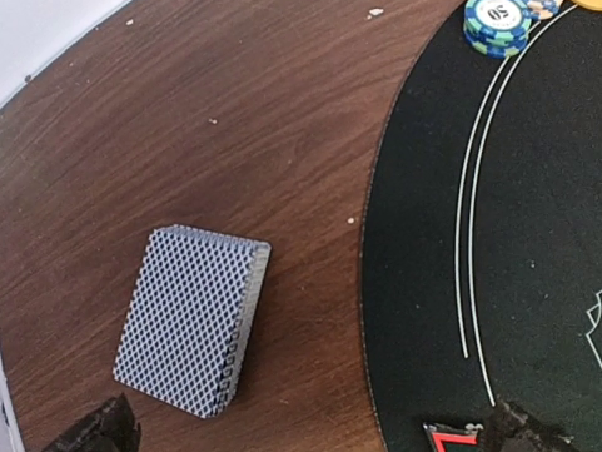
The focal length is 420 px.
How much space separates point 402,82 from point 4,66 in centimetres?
40.2

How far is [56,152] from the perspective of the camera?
296mm

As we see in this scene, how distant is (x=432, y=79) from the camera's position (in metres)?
0.22

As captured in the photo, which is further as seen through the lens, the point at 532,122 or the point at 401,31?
the point at 401,31

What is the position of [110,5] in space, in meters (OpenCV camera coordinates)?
(-0.187, -0.214, 0.346)

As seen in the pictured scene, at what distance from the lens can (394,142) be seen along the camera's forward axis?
216 mm

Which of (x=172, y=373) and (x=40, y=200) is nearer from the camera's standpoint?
(x=172, y=373)

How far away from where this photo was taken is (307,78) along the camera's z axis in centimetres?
24.6

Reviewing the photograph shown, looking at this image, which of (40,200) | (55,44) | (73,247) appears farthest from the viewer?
(55,44)

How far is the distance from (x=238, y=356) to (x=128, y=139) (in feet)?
0.56

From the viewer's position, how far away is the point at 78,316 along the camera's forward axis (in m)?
0.24

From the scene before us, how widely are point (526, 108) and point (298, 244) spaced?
14.4 centimetres

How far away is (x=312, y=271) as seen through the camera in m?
0.21

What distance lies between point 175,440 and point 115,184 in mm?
167

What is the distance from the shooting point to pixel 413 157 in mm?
210

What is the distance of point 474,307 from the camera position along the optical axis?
181mm

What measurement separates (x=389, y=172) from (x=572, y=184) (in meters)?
0.10

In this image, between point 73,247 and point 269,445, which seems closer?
point 269,445

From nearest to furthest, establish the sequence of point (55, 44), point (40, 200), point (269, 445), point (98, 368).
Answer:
point (269, 445)
point (98, 368)
point (40, 200)
point (55, 44)

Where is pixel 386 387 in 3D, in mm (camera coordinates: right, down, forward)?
(39, 75, 182)

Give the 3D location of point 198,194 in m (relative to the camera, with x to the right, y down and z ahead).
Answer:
(-0.060, -0.018, 0.243)

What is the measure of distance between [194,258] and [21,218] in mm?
188

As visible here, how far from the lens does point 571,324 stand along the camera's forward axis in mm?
165
